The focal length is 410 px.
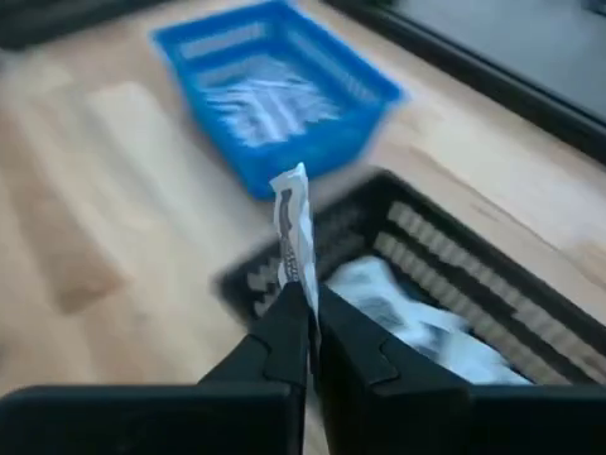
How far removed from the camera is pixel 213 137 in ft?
0.95

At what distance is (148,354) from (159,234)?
77 millimetres

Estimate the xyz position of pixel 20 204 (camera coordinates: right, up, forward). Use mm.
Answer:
(-188, 16, 257)

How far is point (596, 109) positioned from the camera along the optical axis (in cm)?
34.4

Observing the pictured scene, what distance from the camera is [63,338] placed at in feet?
0.68

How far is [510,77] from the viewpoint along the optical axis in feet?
1.14

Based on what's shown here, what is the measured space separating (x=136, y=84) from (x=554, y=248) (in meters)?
0.33

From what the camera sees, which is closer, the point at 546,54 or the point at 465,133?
the point at 465,133

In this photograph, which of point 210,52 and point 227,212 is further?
point 210,52

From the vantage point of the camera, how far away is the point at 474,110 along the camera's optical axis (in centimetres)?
34.4

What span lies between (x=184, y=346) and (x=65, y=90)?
25.6 cm

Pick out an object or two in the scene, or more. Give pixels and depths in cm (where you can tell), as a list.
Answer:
- blue basket [268,103]: 30.3 cm
- black basket [407,310]: 21.9 cm
- small white packet [293,234]

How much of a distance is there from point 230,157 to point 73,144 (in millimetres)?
126

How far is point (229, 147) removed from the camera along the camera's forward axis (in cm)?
25.8

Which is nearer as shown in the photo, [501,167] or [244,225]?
[244,225]

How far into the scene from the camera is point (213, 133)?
281mm

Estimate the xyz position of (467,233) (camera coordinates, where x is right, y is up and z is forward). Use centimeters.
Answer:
(7.7, -0.3, 20.0)

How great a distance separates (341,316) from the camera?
0.09m
